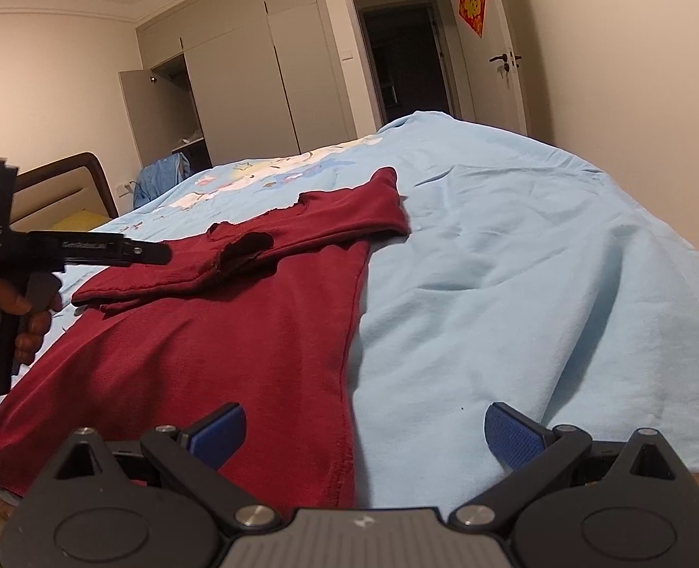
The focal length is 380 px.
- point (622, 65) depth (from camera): 119.7 cm.
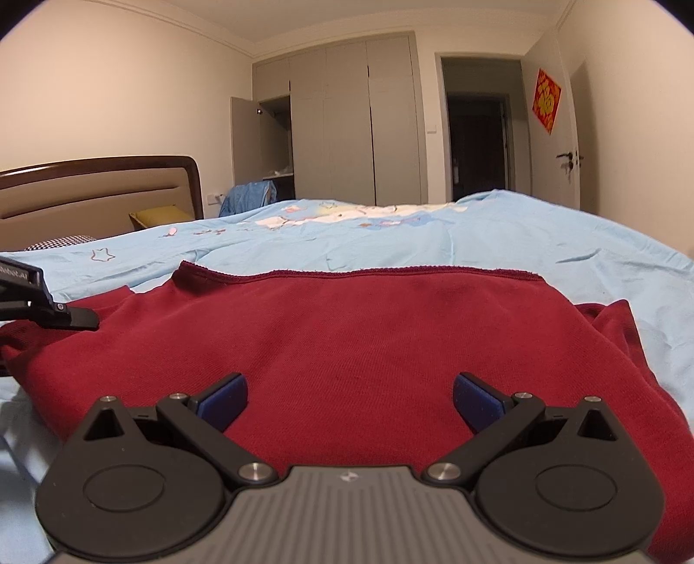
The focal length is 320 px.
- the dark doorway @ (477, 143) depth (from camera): 377.6 cm.
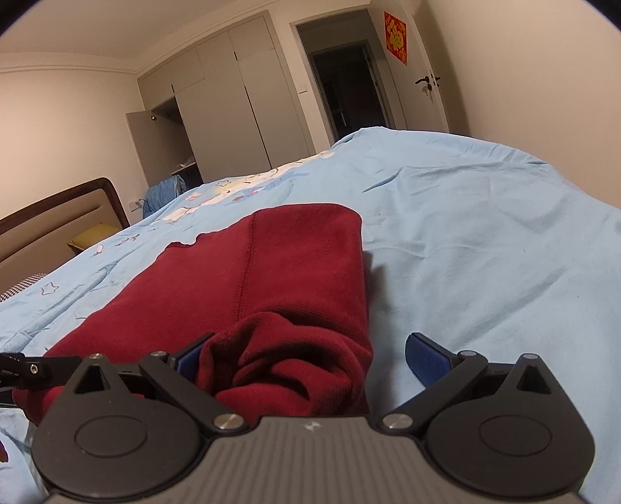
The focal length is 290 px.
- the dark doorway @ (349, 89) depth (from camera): 374.4 cm.
